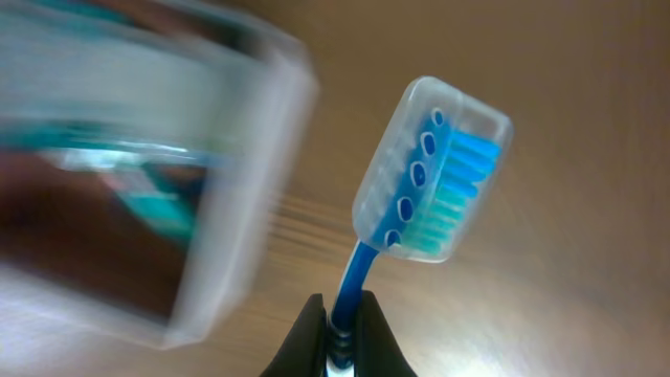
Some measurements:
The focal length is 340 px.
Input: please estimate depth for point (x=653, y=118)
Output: Point (x=653, y=118) sits about 25.1 cm away.
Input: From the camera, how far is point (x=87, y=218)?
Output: It's roughly 29.0 cm from the lens.
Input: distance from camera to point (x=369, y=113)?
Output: That's 26.8 cm.
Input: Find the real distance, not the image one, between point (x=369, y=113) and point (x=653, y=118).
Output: My estimate is 21.1 cm.
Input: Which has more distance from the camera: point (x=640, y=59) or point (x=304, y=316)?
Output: point (x=640, y=59)
